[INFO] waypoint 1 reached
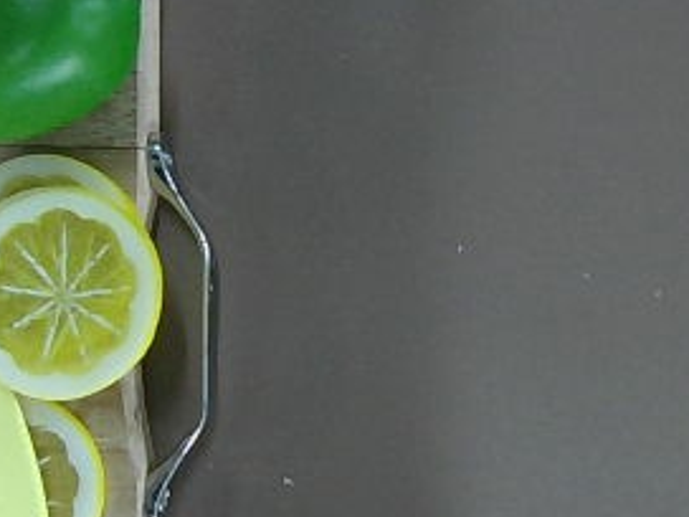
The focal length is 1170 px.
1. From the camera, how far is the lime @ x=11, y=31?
roughly 310 mm
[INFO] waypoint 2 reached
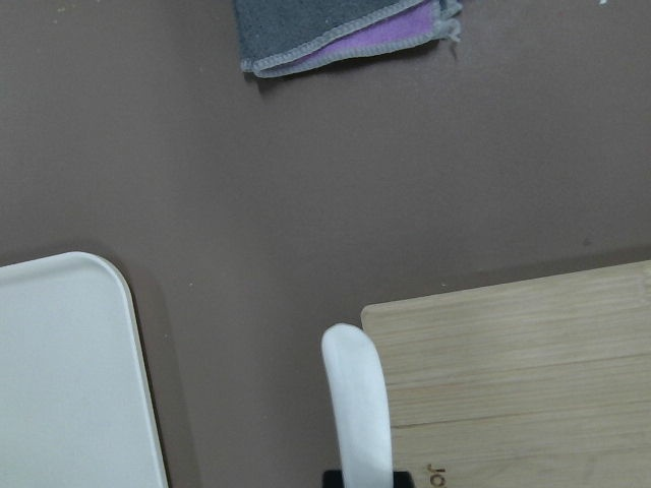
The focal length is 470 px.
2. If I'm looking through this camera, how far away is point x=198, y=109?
roughly 286 mm
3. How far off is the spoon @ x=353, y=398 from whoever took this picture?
roughly 142 mm
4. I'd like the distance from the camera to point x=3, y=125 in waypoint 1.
roughly 325 mm
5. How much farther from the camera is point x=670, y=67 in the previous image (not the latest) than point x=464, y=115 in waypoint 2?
89 mm
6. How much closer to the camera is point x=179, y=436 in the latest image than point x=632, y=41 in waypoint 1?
49 mm
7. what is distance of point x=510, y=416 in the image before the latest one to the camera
roughly 356 mm
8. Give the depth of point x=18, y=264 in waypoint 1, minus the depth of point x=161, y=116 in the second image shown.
53 mm
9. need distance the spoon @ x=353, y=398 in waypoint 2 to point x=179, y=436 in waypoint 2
roughly 199 mm
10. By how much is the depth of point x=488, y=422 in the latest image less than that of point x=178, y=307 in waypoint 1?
129 mm
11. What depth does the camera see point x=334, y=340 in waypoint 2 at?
roughly 146 mm
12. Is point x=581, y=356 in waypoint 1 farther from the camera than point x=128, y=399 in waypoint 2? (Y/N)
Y
